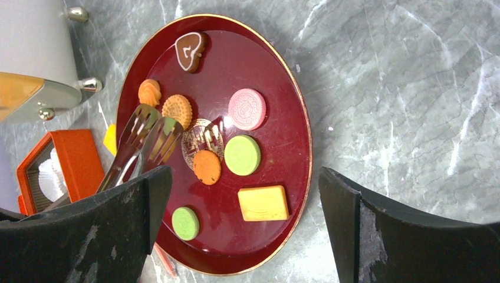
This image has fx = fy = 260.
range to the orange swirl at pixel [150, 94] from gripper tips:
25.5 cm
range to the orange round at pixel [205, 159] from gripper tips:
17.1 cm
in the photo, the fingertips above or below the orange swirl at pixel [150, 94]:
below
